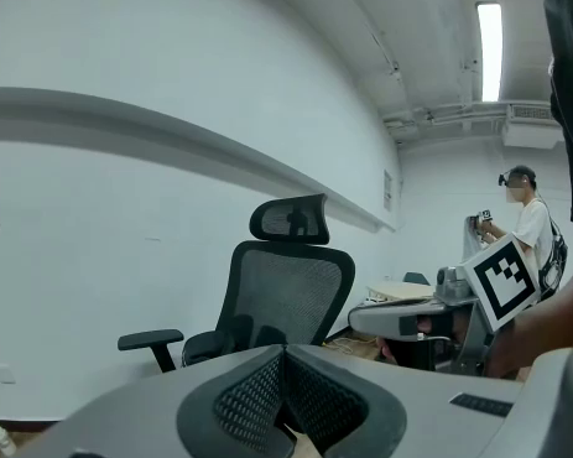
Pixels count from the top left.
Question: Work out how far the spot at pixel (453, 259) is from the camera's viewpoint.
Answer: 2.330 m

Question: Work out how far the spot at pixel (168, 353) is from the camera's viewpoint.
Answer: 0.527 m

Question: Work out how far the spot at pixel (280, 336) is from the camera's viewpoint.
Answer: 0.490 m

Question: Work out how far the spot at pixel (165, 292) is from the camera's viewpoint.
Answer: 0.711 m

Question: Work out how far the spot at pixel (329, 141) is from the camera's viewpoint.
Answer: 1.420 m

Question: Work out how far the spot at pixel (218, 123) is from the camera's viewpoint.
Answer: 0.759 m

